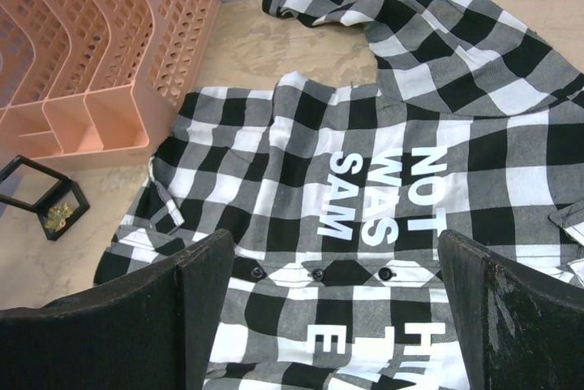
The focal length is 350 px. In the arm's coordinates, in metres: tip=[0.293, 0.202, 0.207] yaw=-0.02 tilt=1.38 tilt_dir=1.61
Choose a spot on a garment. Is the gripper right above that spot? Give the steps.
Garment: at (467, 146)
Where the gripper would land: (406, 311)
Gap right in the image ≈ 0.076 m
Gap up in the image ≈ 0.150 m
Image right, in the arm's axes = (cos(yaw), sin(yaw)) = (cos(-0.02), sin(-0.02)) = (1.000, -0.020)
Image up, in the arm's axes = (-sin(yaw), cos(yaw)) = (0.020, 1.000)
Move = gap right × image right + gap up × image up = 0.076 × (1.000, -0.020) + 0.150 × (0.020, 1.000) = (0.079, 0.148) m
Target = tip + move = (0.293, 0.202) + (0.079, 0.148) = (0.372, 0.350) m
Distance to move = √(0.079² + 0.148²) = 0.168 m
Lined up (within 0.02 m)? 0.168 ≥ 0.02, so no
